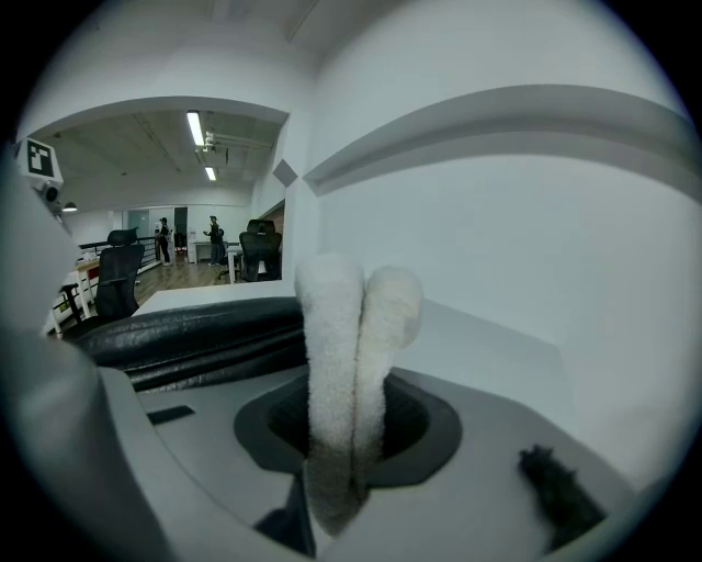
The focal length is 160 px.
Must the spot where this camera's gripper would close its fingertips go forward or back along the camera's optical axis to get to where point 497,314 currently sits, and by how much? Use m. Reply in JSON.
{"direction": "forward", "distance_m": 0.335}

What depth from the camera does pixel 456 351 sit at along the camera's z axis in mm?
307

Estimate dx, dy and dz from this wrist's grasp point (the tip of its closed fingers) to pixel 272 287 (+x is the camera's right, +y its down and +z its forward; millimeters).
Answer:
(-306, -28, 519)

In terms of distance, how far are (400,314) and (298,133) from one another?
1750 mm

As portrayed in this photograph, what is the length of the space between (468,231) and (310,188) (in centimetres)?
129.5

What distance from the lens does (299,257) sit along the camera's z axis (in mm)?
1435

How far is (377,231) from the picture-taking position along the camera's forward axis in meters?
0.854

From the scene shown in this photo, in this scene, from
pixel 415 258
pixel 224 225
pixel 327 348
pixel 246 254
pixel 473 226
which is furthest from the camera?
pixel 224 225

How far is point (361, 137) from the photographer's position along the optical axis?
26.29 inches

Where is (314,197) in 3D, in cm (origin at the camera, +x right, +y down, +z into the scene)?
(-32.4, -74.3, 135.7)

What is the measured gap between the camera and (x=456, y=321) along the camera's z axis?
17.97 inches

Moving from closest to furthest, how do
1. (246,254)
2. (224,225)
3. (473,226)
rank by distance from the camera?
1. (473,226)
2. (246,254)
3. (224,225)

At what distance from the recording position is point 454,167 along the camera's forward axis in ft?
1.639

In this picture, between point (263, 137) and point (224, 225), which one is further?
point (224, 225)

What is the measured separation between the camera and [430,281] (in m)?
0.642

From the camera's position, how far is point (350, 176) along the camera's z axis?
99.8 centimetres

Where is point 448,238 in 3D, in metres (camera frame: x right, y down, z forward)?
(0.369, -0.160, 0.566)

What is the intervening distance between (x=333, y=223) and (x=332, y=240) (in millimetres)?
132

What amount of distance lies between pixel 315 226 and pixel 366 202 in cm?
67.0

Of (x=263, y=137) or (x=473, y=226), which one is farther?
(x=263, y=137)

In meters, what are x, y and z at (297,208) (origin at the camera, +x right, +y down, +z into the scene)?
(-0.456, -0.626, 1.319)

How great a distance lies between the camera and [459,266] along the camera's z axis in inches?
21.39

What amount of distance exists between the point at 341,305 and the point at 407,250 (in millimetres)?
711

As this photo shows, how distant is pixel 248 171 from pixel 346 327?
5902 millimetres

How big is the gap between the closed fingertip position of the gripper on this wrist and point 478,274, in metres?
0.593

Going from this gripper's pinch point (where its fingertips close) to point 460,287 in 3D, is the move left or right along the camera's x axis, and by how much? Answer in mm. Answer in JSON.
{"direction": "right", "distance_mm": 409}

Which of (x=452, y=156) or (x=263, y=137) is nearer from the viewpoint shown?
(x=452, y=156)
